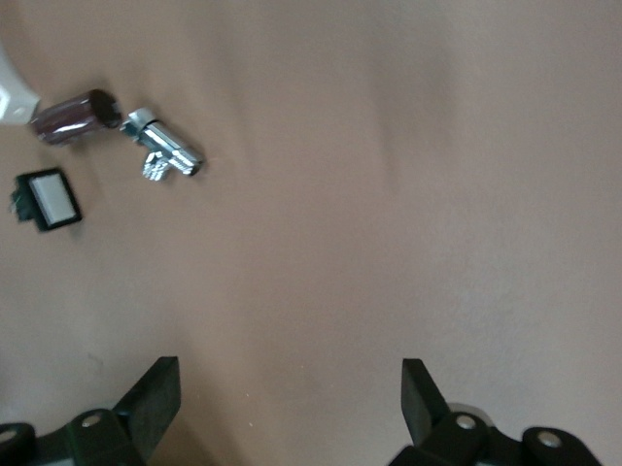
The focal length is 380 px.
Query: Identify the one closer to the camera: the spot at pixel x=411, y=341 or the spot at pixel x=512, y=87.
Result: The spot at pixel x=512, y=87
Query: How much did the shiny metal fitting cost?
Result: I can't tell its price from the photo.
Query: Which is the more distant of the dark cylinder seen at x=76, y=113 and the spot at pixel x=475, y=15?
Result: The dark cylinder seen at x=76, y=113
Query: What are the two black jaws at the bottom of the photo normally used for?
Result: Gripping and picking up objects
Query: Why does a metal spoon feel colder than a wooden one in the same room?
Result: Metal conducts heat away from your hand faster than wood does.
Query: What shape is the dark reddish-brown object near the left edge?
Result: It is a short cylinder.
